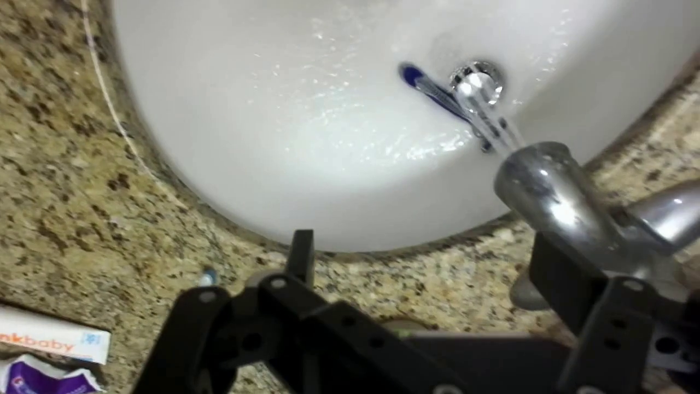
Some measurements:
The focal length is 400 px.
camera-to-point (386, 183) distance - 42 centimeters
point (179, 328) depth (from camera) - 10 centimeters
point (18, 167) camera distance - 31 centimeters
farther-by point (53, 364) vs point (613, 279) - 32 centimeters
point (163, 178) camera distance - 31 centimeters
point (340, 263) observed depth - 34 centimeters
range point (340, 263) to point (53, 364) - 35 centimeters
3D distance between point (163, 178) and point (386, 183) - 21 centimeters
